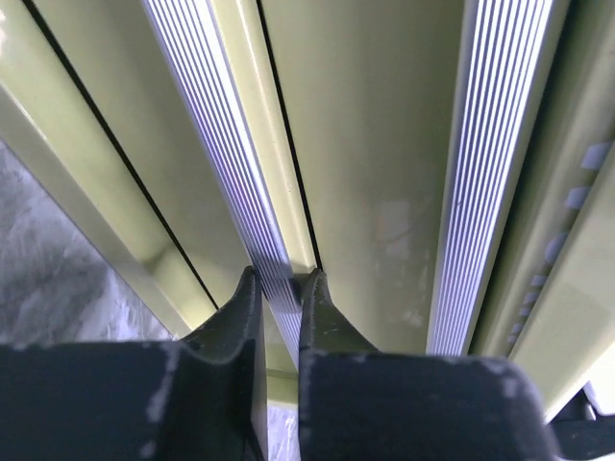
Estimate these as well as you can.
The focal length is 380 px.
Q: How far is the surface at (397, 221) from me, looking through this camera?
(a) 114mm
(b) 80mm
(c) 56mm
(d) 162mm
A: (a) 114mm
Q: Compute the depth of the surface at (110, 316) in camera coordinates.
(a) 85mm
(b) 263mm
(c) 149mm
(d) 48mm
A: (c) 149mm
Q: Which has the lower depth value, the surface at (100, 301) or the surface at (430, 247)?
(a) the surface at (430, 247)
(b) the surface at (100, 301)
A: (a) the surface at (430, 247)
